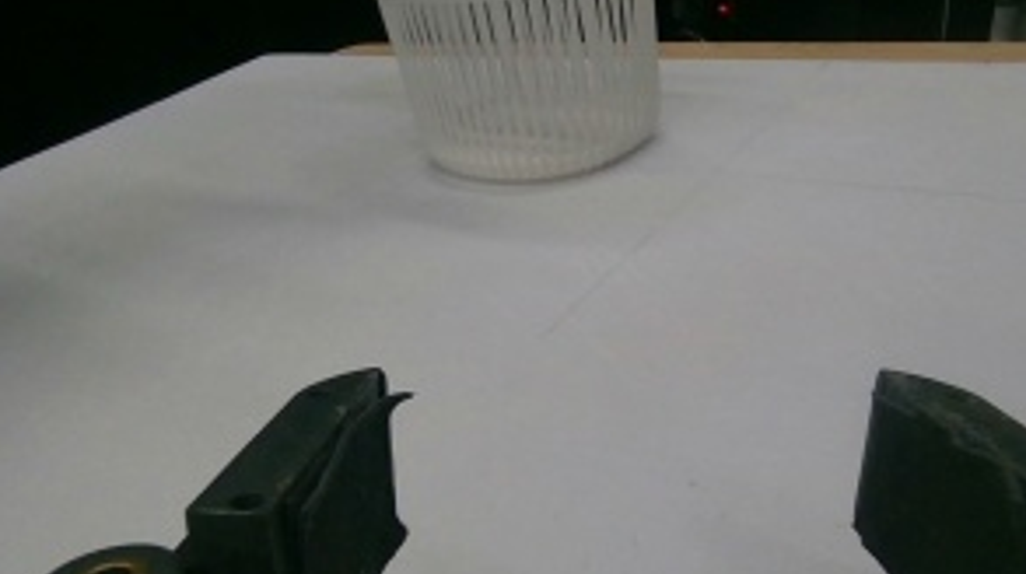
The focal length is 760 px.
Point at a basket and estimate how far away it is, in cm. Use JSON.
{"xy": [527, 71], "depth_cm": 31.6}
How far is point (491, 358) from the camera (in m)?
0.250
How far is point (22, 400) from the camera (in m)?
0.280
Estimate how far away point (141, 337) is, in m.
0.303
